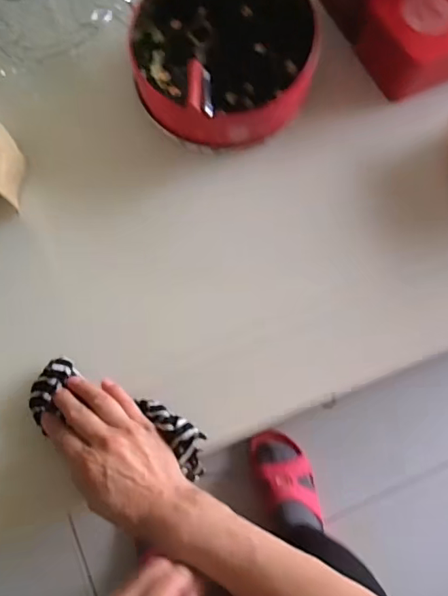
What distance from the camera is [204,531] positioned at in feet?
1.197

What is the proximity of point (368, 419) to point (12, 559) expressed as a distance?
682mm

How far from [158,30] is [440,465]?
83.2 cm

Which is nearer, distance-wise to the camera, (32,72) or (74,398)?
(74,398)

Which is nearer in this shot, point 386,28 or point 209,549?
point 209,549

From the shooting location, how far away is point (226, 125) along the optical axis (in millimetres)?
513

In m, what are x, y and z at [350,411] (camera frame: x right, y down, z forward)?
(0.245, 0.223, 0.976)

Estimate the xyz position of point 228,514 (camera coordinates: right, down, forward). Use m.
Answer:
(0.004, 0.168, 0.382)

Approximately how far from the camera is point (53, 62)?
0.566 meters

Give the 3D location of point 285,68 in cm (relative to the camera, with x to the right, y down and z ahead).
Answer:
(6.5, -24.2, 54.8)

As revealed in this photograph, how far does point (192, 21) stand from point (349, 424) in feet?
2.414

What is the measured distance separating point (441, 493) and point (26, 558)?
29.12 inches

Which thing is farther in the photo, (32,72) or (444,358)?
(444,358)

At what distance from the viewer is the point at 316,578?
0.328m

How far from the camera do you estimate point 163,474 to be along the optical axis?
0.405m

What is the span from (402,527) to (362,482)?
10.1 cm

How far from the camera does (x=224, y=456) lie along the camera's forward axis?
2.741ft

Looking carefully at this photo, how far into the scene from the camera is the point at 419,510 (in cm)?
90.6

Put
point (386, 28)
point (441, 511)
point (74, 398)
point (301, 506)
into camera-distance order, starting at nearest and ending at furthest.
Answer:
point (74, 398) → point (386, 28) → point (301, 506) → point (441, 511)

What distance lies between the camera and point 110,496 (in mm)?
388

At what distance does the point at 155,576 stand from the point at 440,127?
19.74 inches

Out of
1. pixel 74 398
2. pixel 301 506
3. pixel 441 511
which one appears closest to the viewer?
pixel 74 398

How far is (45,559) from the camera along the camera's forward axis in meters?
0.855
